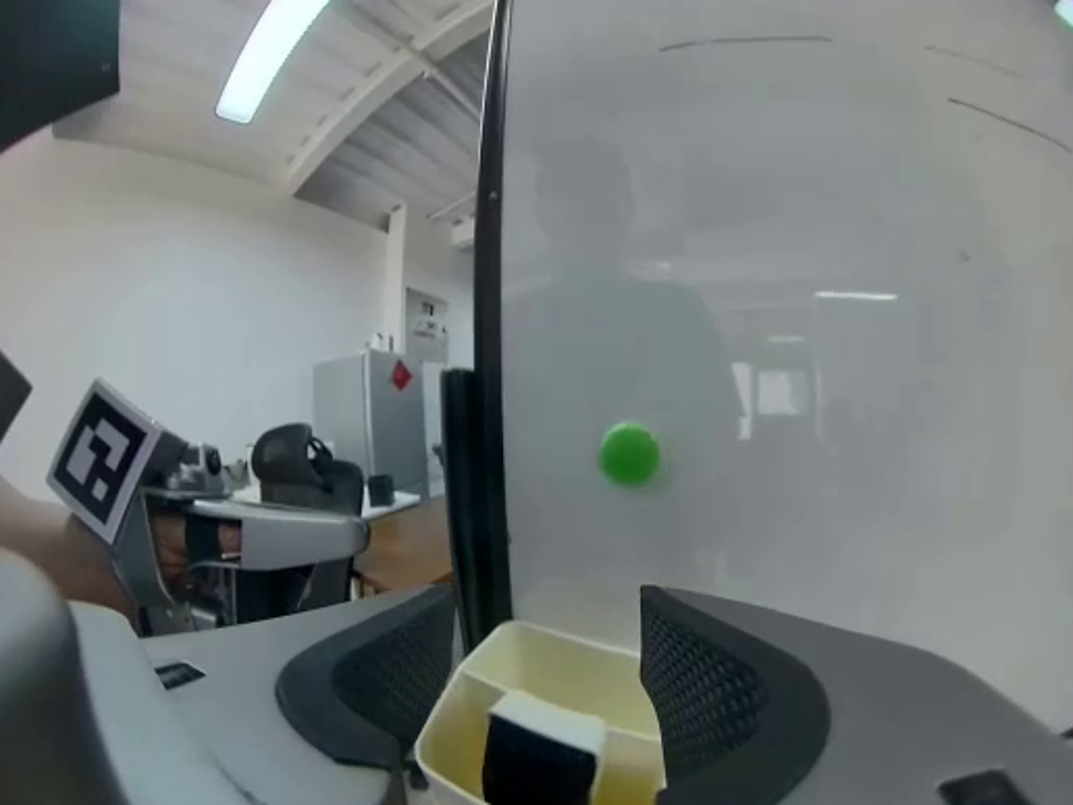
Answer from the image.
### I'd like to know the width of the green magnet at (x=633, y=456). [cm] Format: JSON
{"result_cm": 3.4}

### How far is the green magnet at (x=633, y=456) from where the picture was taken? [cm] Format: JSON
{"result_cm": 17.4}

